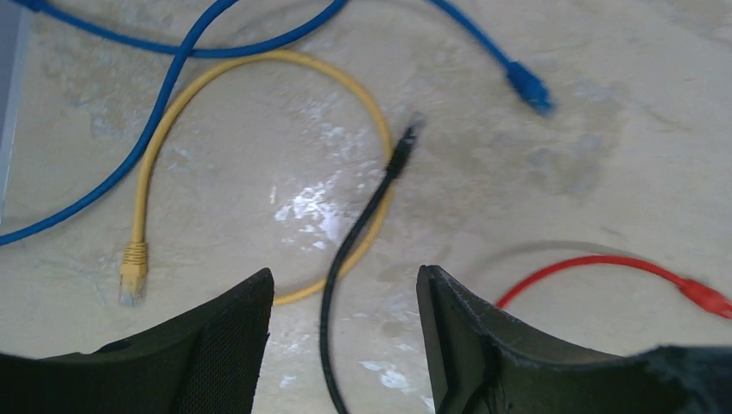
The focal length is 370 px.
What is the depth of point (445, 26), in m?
0.24
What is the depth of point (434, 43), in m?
0.24
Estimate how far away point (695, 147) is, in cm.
23.8
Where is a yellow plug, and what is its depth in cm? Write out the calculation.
Location: (133, 269)
Endpoints: (132, 306), (134, 242)
Span in the image = √((134 - 132)² + (306 - 242)²) = 64 px
True span ≈ 4.3 cm
Depth = focal length · true span / span in the image = 370 · 4.3 / 64 = 24.9 cm
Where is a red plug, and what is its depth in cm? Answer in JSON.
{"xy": [705, 297], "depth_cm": 23.9}
